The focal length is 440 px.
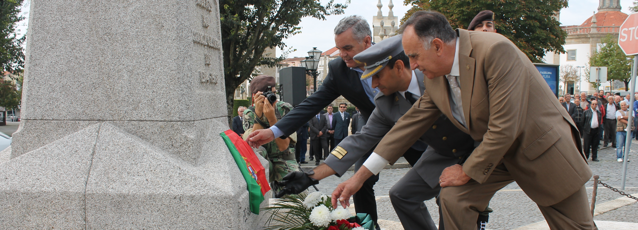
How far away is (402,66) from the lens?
118 inches

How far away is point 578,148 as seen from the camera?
2400 millimetres

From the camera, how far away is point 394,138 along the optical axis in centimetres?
277

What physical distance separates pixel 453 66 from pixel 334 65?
1472 mm

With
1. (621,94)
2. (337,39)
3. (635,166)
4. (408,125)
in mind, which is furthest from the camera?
(621,94)

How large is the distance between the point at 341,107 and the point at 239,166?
10.0 meters

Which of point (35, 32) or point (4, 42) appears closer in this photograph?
point (35, 32)

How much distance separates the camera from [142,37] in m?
2.96

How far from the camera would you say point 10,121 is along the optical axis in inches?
1860

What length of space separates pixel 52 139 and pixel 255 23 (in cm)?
1722

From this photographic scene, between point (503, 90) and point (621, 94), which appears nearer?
point (503, 90)

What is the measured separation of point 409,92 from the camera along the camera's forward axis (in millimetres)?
3133

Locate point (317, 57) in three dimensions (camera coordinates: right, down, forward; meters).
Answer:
(-0.05, -2.19, 16.58)

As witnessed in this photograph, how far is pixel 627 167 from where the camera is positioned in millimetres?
9727

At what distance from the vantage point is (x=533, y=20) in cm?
2409

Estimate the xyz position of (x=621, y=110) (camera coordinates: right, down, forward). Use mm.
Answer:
(8737, -129, 12570)

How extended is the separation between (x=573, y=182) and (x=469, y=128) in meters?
0.57

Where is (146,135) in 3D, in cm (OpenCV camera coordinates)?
(-118, 14, 298)

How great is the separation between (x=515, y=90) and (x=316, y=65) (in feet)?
47.3

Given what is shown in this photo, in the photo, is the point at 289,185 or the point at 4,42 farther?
the point at 4,42

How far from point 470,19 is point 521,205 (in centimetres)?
2081

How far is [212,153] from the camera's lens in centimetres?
311

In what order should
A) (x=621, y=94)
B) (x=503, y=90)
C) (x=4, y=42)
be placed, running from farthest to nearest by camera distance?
(x=621, y=94) > (x=4, y=42) > (x=503, y=90)
